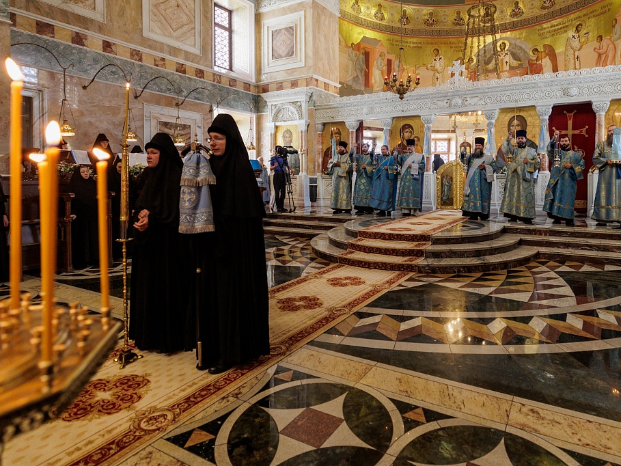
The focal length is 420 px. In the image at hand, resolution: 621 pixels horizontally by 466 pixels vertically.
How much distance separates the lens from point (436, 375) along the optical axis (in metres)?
2.83

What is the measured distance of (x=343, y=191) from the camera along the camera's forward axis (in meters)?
12.0

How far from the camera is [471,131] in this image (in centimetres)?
2038

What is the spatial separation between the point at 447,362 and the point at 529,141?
12369 millimetres

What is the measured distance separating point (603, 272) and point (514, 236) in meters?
2.10

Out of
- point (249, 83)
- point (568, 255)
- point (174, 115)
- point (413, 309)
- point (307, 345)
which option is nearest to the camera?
point (307, 345)

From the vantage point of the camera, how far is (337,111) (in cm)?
1596

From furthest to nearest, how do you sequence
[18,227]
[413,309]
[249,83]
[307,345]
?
[249,83] → [413,309] → [307,345] → [18,227]

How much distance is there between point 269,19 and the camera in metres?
16.5

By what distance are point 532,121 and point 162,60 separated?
11.8 metres

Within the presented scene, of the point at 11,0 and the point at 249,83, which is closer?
the point at 11,0

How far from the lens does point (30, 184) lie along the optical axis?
21.3 ft

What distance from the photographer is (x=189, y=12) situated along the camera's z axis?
536 inches

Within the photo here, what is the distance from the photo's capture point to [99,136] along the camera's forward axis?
6815mm

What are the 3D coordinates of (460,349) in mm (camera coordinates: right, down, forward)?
(1180, 918, 3273)

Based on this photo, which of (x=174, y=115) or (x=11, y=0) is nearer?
(x=11, y=0)

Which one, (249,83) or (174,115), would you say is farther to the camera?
(249,83)

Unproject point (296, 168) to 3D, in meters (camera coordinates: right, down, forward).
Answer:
(-0.55, -2.53, 16.39)

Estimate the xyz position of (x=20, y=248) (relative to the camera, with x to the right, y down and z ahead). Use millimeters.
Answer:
(-513, 27, 748)

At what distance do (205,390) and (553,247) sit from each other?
7.05 m

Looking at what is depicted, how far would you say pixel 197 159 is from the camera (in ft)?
9.06

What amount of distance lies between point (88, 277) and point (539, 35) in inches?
817

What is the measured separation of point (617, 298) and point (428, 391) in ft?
11.3
